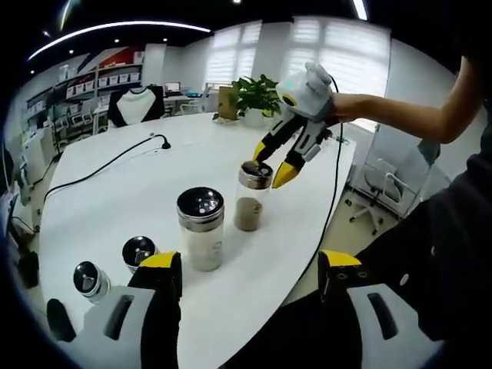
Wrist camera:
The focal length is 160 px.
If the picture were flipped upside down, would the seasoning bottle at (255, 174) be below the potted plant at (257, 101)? no
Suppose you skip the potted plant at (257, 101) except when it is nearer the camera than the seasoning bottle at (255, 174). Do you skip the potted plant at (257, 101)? yes
